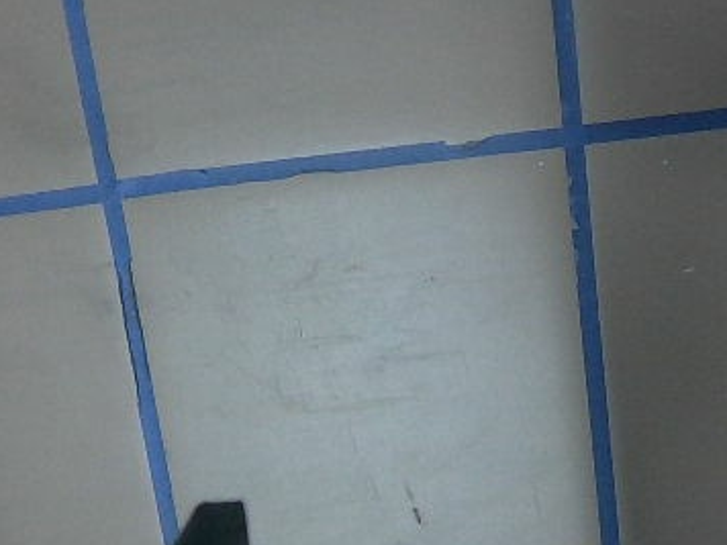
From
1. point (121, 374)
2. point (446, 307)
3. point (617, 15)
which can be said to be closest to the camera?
point (617, 15)

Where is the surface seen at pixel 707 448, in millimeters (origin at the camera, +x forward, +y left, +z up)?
(482, -179, -92)

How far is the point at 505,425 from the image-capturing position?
0.498 meters

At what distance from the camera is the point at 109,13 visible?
492 millimetres

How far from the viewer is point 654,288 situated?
471 mm

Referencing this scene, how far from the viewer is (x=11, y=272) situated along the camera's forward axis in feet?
1.728

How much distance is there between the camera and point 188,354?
1.704 ft

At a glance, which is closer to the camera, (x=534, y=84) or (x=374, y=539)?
(x=534, y=84)

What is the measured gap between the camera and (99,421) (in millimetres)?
536

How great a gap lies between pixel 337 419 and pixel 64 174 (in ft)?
0.623

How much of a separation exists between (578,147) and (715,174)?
0.069 m

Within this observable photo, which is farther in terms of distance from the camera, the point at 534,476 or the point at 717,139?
the point at 534,476

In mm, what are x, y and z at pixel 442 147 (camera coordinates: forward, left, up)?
(476, -39, 62)

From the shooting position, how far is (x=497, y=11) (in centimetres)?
45.9

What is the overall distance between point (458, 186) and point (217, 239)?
128 millimetres

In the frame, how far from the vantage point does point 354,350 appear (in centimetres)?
50.4

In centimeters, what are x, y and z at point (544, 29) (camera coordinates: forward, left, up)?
(45.7, -8.7, 11.8)

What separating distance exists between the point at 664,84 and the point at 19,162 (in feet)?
1.081

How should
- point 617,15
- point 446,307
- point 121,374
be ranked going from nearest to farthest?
point 617,15 → point 446,307 → point 121,374

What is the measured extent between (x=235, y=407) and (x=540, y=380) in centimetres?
16.3

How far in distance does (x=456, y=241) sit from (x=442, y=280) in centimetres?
2.2

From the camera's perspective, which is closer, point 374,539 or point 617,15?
point 617,15

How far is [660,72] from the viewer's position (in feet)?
1.481
